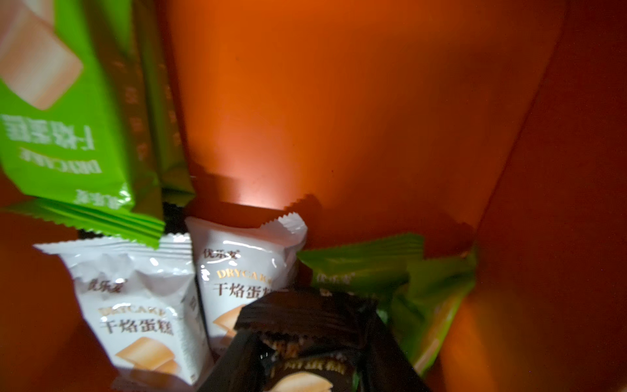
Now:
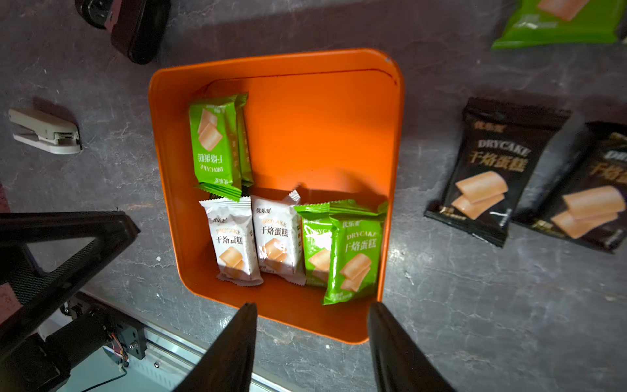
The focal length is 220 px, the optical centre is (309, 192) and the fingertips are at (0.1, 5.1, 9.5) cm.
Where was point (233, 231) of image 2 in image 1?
[148, 310]
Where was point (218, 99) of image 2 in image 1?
out of view
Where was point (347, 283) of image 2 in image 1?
out of view
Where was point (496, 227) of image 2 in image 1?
out of view
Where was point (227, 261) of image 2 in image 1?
[136, 361]
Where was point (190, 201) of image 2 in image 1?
[8, 240]
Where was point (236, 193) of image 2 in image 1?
[149, 227]
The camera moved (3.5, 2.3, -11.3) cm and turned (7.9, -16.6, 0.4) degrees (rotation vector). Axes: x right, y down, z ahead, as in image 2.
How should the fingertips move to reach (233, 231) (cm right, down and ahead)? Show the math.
Match in image 1: (148, 310)
Lens distortion: small
With the camera's turn undone = (148, 310) rotated by (-7.9, 16.6, -0.4) degrees = (223, 331)
Shift in y = 331 − 231 = 100 px
Pixels from centre = 331 − 192 = 139 px
Depth = (focal length × move down − pixels from centre × move ahead) ÷ shift = (220 × 2.3 − 139 × (-11.3)) ÷ 100 = (506 − (-1570.7)) ÷ 100 = 2076.7 ÷ 100 = 20.8 cm
Right of the camera ≈ -7.1 cm
Down from the camera ≈ 3.4 cm
From the fingertips = (right, down, depth) − fingertips = (-7.1, 3.4, 20.8) − (0.1, 5.1, 9.5) = (-7.2, -1.7, 11.3) cm
Between the fingers? no
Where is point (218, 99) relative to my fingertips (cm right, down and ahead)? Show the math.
Match in image 1: out of view, so can't triangulate
Depth by eye ≈ 18.5 cm
Right of the camera ≈ -7.6 cm
Down from the camera ≈ -7.2 cm
From the fingertips = (right, down, depth) − fingertips = (-7.6, -7.2, 18.5) − (0.1, 5.1, 9.5) = (-7.7, -12.3, 9.0) cm
Between the fingers? no
